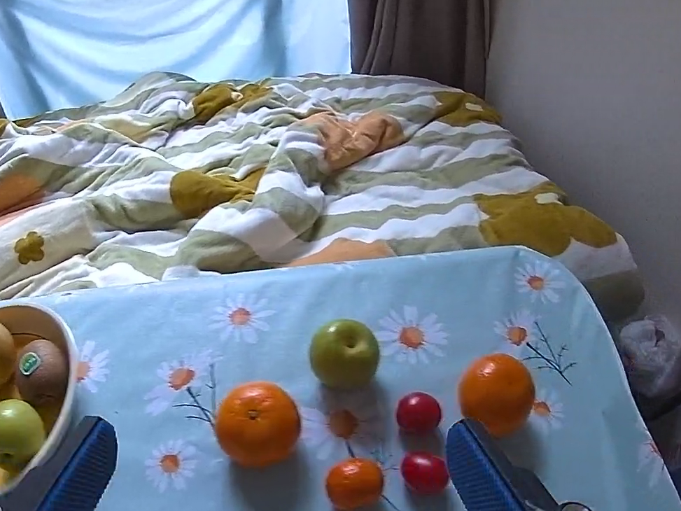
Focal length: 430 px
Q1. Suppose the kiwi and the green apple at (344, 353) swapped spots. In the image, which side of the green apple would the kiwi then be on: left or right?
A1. right

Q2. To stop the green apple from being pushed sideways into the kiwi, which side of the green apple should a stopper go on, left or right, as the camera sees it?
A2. left

